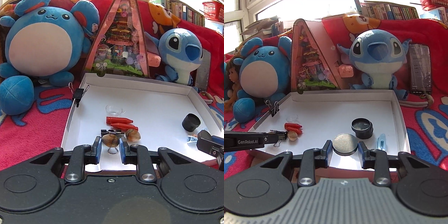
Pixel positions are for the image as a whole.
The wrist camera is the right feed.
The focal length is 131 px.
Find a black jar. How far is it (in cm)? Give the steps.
Location: (362, 127)
Opposite edges: (360, 118), (364, 139)
Span in pixels = √((364 - 360)² + (139 - 118)²) = 21 px
True span ≈ 3.9 cm
Distance = focal length × true span / span in pixels = 131 × 3.9 / 21 = 24.3 cm
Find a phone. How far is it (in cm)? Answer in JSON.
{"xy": [419, 68], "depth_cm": 33.9}
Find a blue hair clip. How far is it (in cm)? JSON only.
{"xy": [382, 142], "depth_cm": 20.9}
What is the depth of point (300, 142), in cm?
23.7
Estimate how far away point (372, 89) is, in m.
0.33
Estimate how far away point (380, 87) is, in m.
0.32
